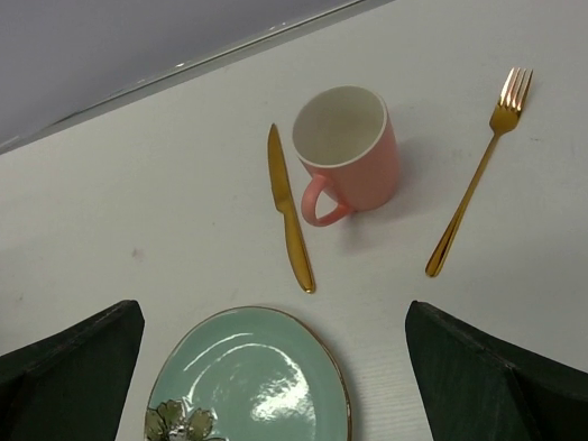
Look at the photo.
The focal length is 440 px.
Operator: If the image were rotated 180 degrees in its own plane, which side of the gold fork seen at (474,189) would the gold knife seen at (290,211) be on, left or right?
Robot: right
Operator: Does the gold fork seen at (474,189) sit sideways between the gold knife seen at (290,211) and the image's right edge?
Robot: yes
